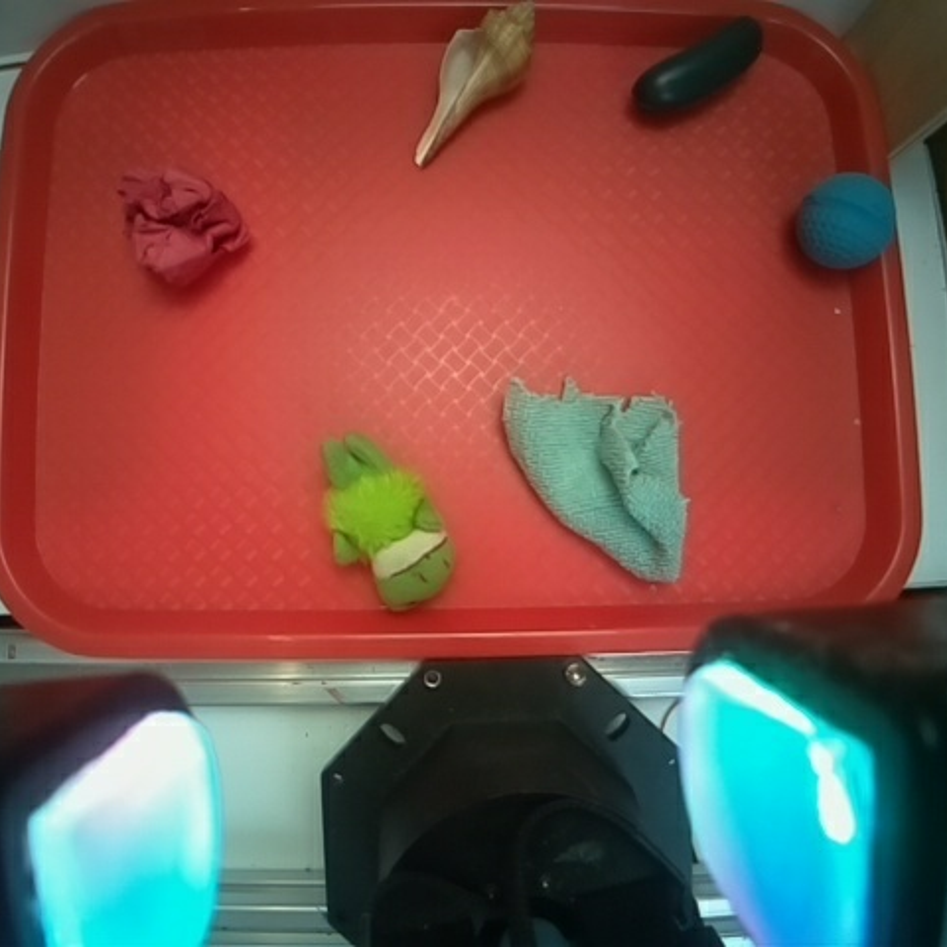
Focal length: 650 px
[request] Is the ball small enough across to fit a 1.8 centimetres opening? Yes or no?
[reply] no
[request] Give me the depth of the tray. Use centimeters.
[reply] about 29.1 centimetres
